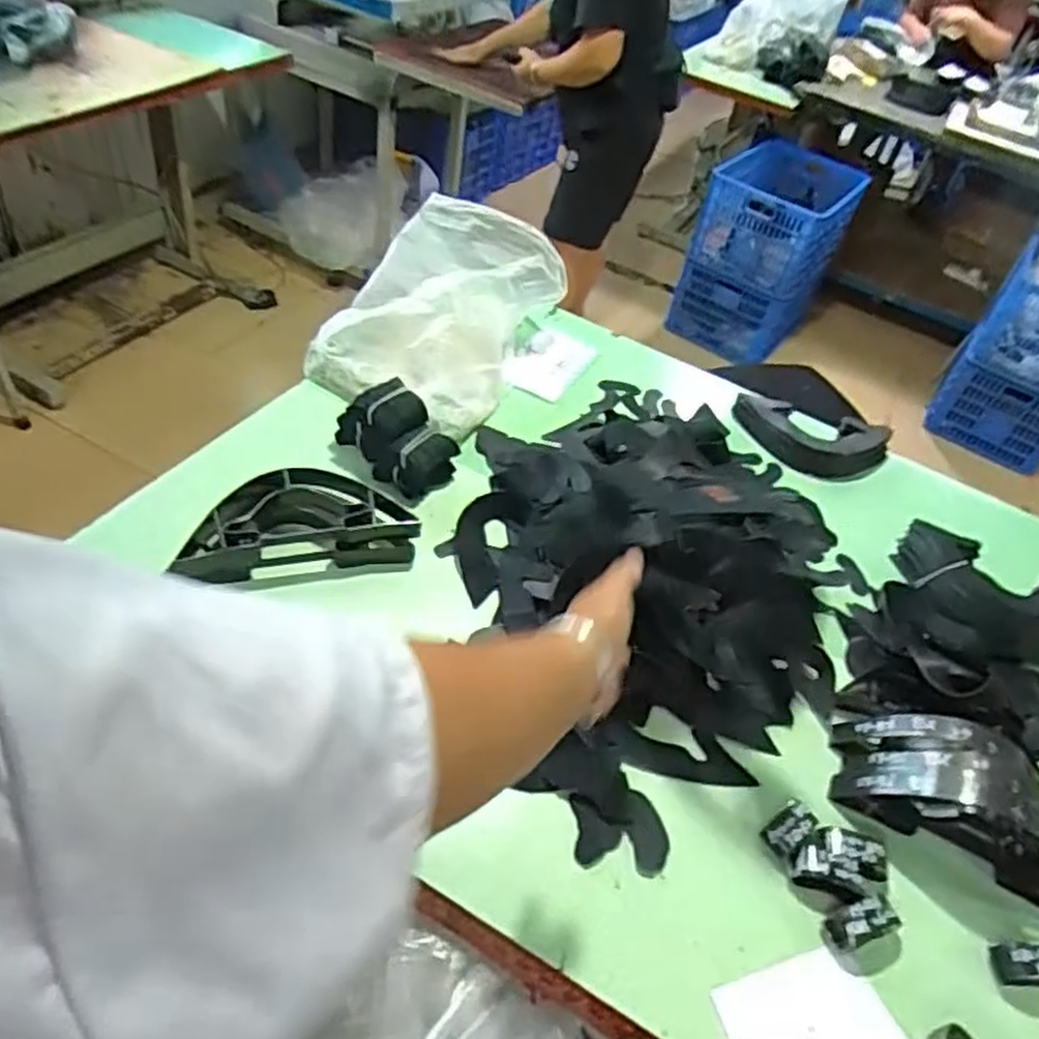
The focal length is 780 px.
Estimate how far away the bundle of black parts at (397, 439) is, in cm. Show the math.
Endpoints: (355, 398), (446, 485)
Physical size: about 17.8 cm
Size in the image = sqrt((446 - 355)^2 + (485 - 398)^2) = 126 px
Distance = focal length * physical size / size in the image = 780 * 17.8 / 126 = 110.2 cm
